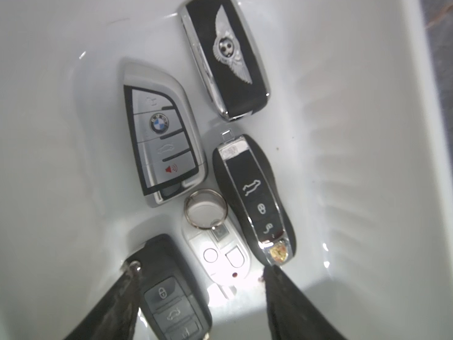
Query: How far is it, along the gripper's heading, from the fingertips to the black car key at pixel <173, 303>?
Result: 9 mm
Query: How far is the black car key at pixel <173, 303> displaced vertically from the end effector's aim, in the end effector frame?
Options: 37 mm down | 37 mm up
Result: 37 mm down
Query: Align with the black car key at pixel <173, 303>: left or right?
Options: right | left
Result: left
